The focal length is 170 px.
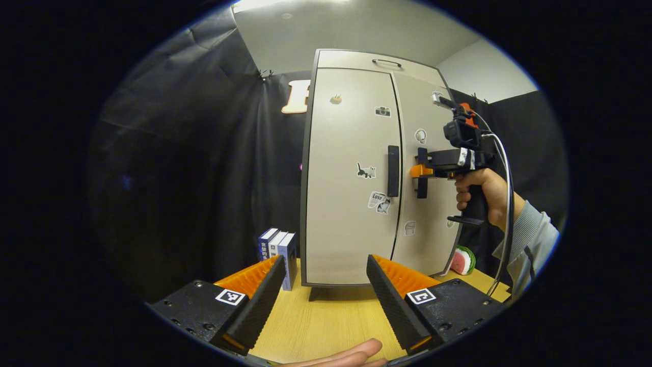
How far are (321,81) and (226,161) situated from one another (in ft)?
1.713

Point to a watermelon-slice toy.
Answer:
(462, 260)

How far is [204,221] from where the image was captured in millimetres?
476

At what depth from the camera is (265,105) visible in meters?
0.827

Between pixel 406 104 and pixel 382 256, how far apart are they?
518 mm

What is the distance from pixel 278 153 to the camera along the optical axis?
83.1cm

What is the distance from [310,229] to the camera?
412mm

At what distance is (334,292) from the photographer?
20.07 inches

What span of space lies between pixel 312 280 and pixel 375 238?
245 millimetres

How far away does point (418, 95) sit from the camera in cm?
38.5

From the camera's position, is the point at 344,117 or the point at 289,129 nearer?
the point at 344,117

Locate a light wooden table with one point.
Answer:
(326, 321)

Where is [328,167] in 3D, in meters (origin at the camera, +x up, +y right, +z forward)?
(0.051, 0.009, 0.400)

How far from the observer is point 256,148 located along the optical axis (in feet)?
2.725

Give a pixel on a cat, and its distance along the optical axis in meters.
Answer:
(365, 171), 0.399 meters

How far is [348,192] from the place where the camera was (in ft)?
1.324

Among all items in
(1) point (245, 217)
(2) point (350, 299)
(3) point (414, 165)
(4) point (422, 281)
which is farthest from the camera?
(1) point (245, 217)

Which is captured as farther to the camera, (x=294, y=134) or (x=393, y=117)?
(x=294, y=134)

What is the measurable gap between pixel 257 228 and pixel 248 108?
755mm

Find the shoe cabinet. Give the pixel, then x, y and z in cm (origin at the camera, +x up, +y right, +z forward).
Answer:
(351, 204), at (-5.2, 6.8, 40.6)

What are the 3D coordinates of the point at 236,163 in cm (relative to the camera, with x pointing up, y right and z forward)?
(12.1, -41.6, 68.3)
